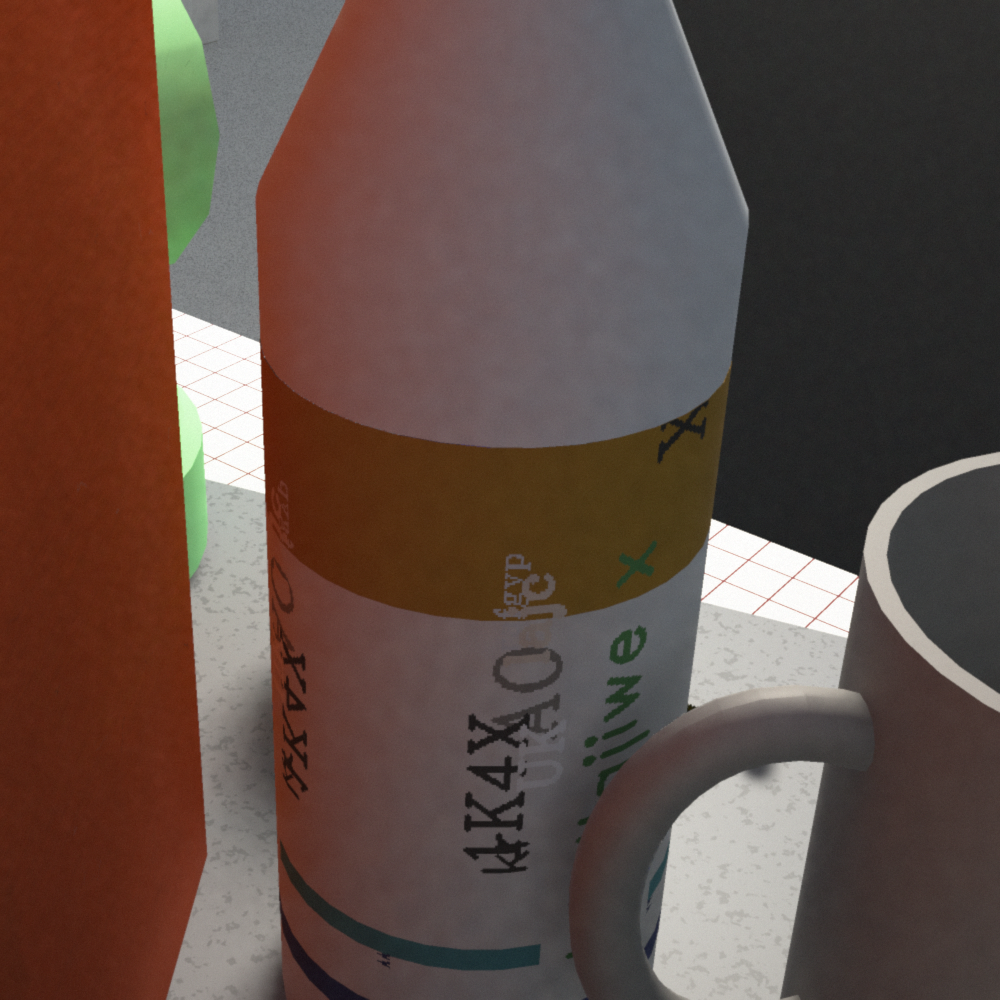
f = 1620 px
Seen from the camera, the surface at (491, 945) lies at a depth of 24cm.
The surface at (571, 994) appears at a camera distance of 25cm.
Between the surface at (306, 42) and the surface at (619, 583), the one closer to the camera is the surface at (619, 583).
